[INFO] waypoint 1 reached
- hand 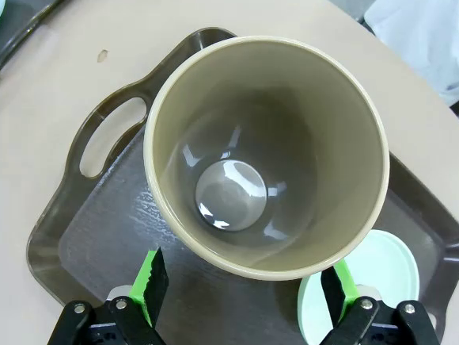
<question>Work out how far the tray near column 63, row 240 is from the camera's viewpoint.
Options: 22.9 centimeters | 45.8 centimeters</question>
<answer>22.9 centimeters</answer>
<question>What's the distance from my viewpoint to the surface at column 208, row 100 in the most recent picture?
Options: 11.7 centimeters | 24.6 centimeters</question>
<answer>11.7 centimeters</answer>
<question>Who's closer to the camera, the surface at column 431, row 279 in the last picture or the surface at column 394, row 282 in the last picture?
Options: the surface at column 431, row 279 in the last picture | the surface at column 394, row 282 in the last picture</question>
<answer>the surface at column 394, row 282 in the last picture</answer>
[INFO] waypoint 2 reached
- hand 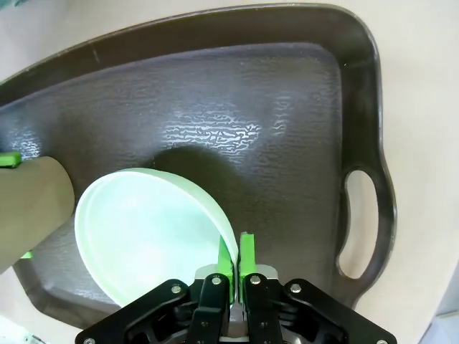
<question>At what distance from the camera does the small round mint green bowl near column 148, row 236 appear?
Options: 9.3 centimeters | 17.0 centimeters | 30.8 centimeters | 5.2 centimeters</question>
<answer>17.0 centimeters</answer>
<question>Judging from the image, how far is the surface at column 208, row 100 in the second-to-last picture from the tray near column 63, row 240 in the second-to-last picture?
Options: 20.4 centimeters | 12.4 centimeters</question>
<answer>20.4 centimeters</answer>
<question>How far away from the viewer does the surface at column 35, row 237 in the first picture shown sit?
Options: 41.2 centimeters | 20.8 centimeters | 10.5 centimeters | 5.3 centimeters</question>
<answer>20.8 centimeters</answer>
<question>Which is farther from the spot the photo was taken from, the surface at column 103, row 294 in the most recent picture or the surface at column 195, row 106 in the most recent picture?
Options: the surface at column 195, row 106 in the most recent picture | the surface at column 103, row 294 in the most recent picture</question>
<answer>the surface at column 103, row 294 in the most recent picture</answer>
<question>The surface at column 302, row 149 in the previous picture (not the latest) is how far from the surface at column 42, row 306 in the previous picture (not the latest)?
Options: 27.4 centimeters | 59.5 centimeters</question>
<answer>27.4 centimeters</answer>
